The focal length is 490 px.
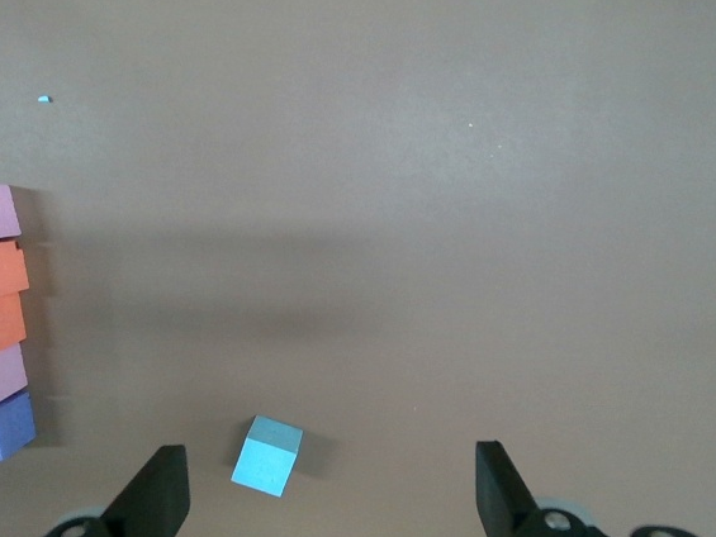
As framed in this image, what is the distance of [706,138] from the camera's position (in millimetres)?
547

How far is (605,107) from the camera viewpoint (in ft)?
1.78

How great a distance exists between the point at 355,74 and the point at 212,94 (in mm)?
162

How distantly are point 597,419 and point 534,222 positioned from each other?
10.41 inches

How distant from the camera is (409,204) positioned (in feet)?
1.86

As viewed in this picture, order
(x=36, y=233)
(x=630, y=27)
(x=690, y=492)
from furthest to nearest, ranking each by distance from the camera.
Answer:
1. (x=690, y=492)
2. (x=36, y=233)
3. (x=630, y=27)

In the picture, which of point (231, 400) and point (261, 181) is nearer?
point (261, 181)

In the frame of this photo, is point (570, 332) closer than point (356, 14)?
No

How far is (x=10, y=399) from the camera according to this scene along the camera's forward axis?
58.7 centimetres

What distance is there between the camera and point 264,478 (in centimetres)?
56.5

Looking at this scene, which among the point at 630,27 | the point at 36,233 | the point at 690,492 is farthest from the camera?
the point at 690,492

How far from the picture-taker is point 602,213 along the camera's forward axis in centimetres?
56.3

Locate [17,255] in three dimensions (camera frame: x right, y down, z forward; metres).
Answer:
(-0.399, -0.016, 0.574)

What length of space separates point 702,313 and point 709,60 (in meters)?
0.29

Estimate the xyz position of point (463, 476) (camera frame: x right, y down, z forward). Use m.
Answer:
(0.134, 0.266, 0.621)

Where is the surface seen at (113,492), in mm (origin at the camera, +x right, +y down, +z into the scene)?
(-317, 290, 633)

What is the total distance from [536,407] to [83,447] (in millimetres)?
576

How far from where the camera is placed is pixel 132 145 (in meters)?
0.56

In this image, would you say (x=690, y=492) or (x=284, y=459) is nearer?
(x=284, y=459)

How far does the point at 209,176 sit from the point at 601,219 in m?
0.46

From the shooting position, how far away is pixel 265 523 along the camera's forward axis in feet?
2.09

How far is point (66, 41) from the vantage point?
544mm

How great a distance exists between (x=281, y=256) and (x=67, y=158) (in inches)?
10.61
